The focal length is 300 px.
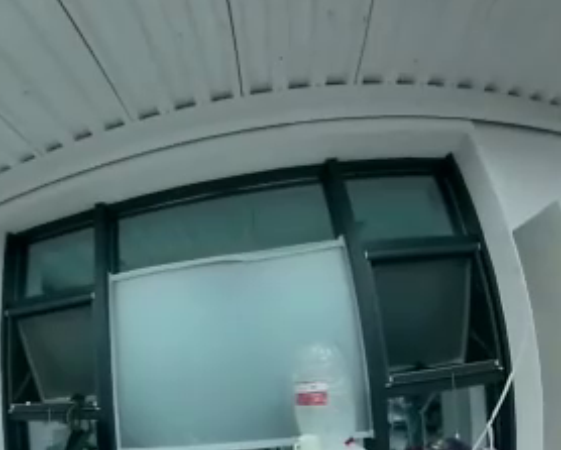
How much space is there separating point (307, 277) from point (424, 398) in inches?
49.99

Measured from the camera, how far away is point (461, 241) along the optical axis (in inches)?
81.96

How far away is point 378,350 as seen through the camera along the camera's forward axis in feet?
5.655

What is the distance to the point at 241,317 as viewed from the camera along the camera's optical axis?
1839mm

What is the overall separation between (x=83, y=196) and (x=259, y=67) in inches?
55.97

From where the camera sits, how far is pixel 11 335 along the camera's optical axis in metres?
1.606

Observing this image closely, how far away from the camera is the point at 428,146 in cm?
231.4

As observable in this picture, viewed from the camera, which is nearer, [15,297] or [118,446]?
[118,446]

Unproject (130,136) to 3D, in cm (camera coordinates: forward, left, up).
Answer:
(193.6, 92.8, 63.5)

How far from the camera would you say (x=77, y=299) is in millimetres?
1739

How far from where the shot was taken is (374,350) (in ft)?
5.652

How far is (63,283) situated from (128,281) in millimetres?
620

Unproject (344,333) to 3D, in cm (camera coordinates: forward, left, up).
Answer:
(184.5, -41.1, -63.6)

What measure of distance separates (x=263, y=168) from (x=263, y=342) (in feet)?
3.874

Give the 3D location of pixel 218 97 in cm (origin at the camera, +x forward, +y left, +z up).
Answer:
(202.3, 35.2, 82.2)

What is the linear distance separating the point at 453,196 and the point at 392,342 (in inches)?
46.18

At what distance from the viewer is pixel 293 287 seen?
1955mm

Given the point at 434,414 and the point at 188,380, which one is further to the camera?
the point at 434,414

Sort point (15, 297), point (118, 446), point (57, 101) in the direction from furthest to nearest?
point (15, 297)
point (57, 101)
point (118, 446)

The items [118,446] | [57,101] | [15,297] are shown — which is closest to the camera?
[118,446]

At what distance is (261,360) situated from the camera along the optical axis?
1.729m

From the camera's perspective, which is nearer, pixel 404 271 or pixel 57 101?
pixel 57 101

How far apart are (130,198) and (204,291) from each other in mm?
923
